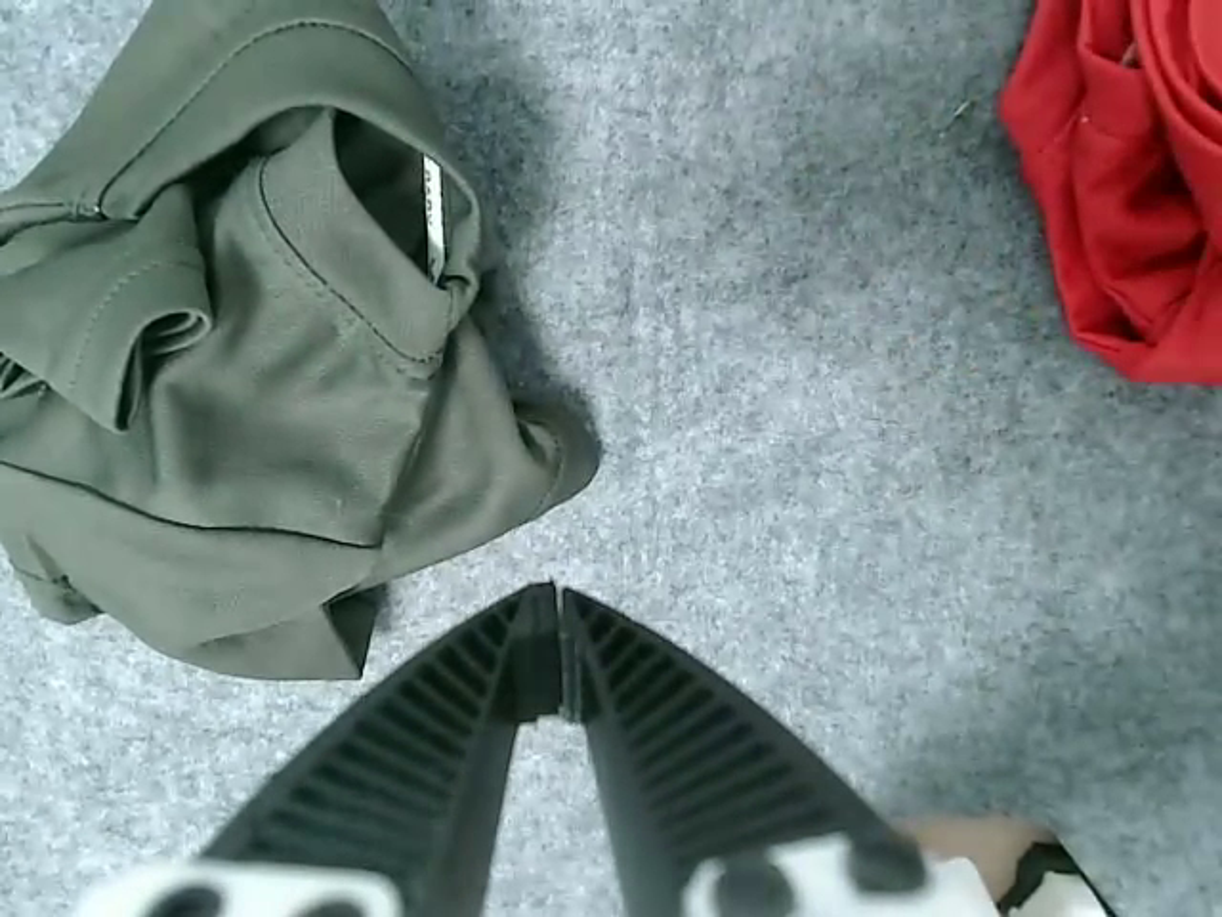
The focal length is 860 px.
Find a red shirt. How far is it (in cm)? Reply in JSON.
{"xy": [1117, 191], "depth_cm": 18.3}
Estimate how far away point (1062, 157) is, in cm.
19.2
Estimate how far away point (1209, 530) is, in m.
0.225
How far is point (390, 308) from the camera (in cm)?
18.2
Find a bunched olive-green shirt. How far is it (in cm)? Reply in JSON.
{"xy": [251, 363], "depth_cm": 18.7}
